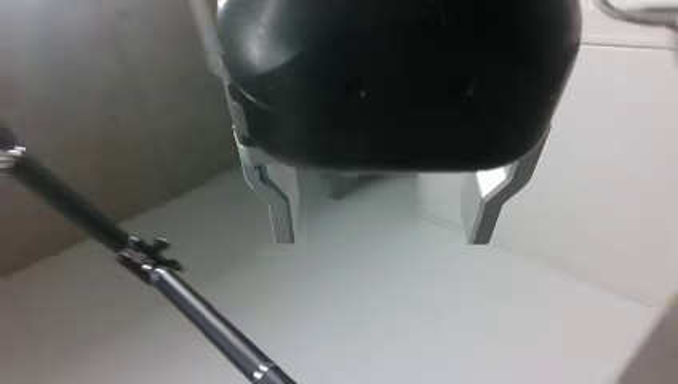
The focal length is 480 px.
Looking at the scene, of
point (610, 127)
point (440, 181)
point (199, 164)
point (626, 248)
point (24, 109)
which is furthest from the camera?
point (199, 164)

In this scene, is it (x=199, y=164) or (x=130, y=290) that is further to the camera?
(x=199, y=164)

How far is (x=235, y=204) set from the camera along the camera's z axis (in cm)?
220.0

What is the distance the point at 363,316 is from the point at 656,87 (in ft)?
3.164

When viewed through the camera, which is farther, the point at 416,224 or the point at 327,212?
the point at 327,212

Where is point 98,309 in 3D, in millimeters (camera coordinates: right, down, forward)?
(-852, 373, 1701)

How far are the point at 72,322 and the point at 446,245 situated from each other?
1.311 meters

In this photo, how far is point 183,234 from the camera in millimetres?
2030

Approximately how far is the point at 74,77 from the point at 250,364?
1.818 metres

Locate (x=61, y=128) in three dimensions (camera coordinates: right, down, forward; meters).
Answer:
(-1.114, -0.292, 1.934)

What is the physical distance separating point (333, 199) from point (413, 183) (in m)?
0.355

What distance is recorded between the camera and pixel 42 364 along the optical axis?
149.9cm

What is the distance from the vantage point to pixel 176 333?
154.1cm

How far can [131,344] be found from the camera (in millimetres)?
1529

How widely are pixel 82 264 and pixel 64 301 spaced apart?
0.754ft

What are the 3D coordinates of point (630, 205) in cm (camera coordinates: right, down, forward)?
(75.4, 0.8, 128.0)

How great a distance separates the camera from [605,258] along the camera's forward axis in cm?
140.0

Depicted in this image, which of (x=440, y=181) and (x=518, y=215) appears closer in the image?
(x=518, y=215)

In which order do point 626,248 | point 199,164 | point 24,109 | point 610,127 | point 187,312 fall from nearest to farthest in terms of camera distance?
point 187,312 → point 610,127 → point 626,248 → point 24,109 → point 199,164

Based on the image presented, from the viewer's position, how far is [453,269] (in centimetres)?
159.7

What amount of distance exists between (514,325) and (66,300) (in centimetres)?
154.1

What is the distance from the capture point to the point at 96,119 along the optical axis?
2.007 meters

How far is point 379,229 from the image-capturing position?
184.7 cm
